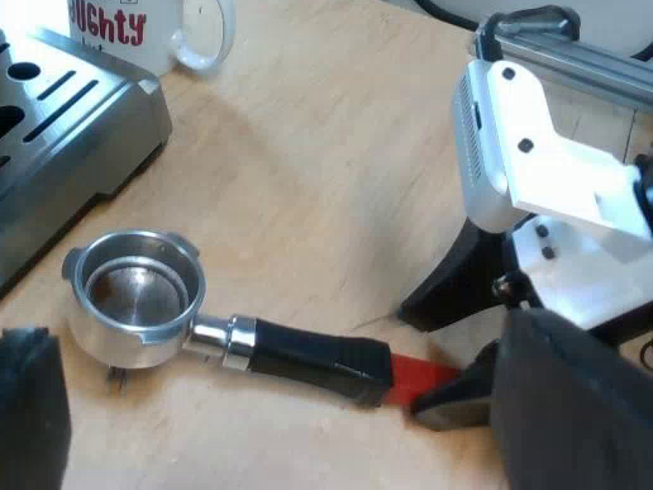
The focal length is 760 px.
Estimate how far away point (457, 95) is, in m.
0.34
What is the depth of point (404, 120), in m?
0.55
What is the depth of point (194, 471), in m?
0.35
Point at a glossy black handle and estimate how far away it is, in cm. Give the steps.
Position in the image: (351, 366)
Endpoints: (253, 351), (391, 376)
Size in pixels = √((391 − 253)² + (376 − 351)²) = 140 px
Real size ≈ 6.8 cm
Depth = focal length × real size ÷ size in pixels = 760 × 6.8 ÷ 140 = 36.9 cm
